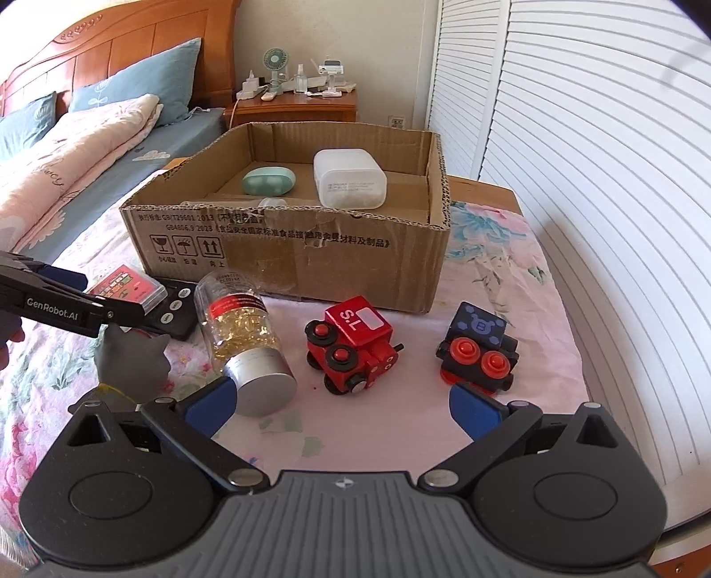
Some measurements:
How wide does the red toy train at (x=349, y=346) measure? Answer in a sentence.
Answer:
The red toy train at (x=349, y=346) is approximately 2.0 inches in width.
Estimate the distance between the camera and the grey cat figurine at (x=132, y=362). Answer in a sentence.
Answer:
The grey cat figurine at (x=132, y=362) lies at roughly 6.5 inches from the camera.
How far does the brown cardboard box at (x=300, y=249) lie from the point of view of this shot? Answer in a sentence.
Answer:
The picture puts the brown cardboard box at (x=300, y=249) at a depth of 8.5 inches.
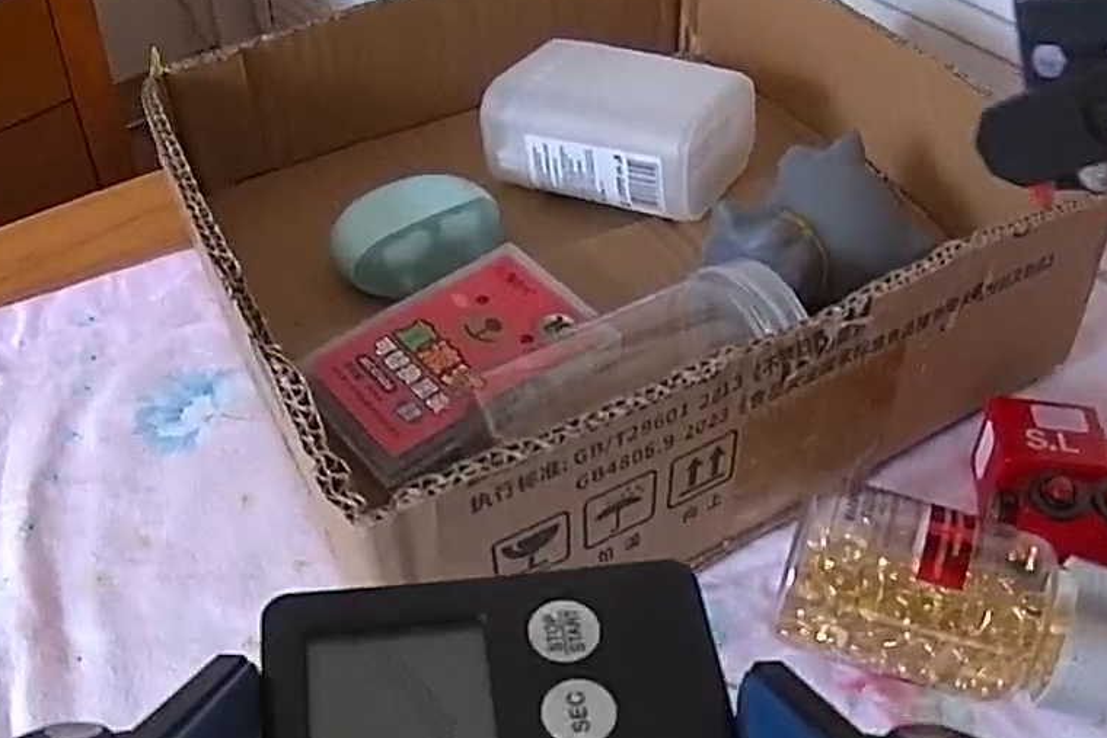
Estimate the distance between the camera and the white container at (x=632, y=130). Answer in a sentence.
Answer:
The white container at (x=632, y=130) lies at roughly 14.2 inches from the camera.
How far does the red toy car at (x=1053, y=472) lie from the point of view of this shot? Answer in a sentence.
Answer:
The picture puts the red toy car at (x=1053, y=472) at a depth of 11.2 inches.
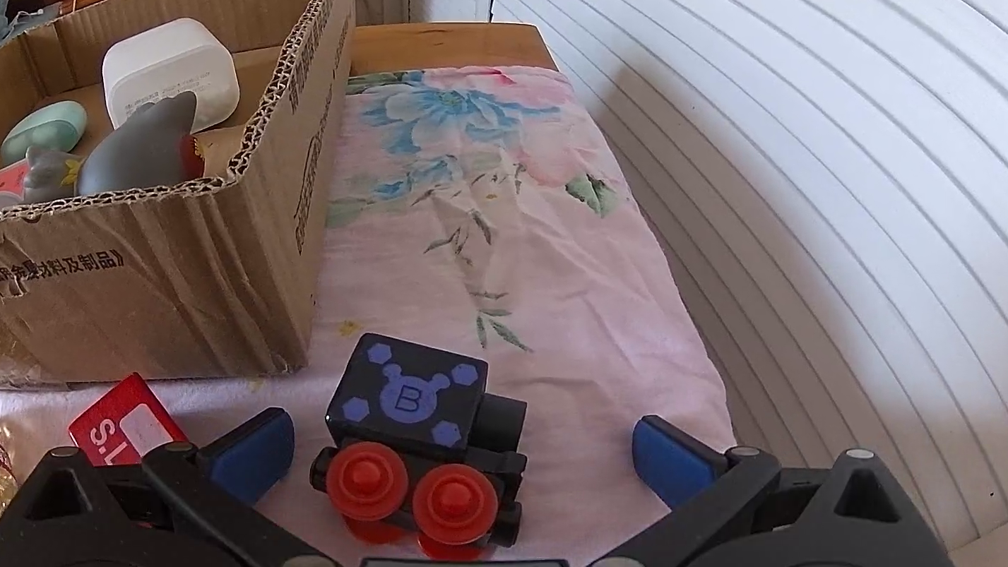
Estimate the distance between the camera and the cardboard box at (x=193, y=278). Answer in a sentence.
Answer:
The cardboard box at (x=193, y=278) lies at roughly 4.6 inches from the camera.
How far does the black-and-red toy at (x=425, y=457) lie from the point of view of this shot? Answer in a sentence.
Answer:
The picture puts the black-and-red toy at (x=425, y=457) at a depth of 4.8 inches.
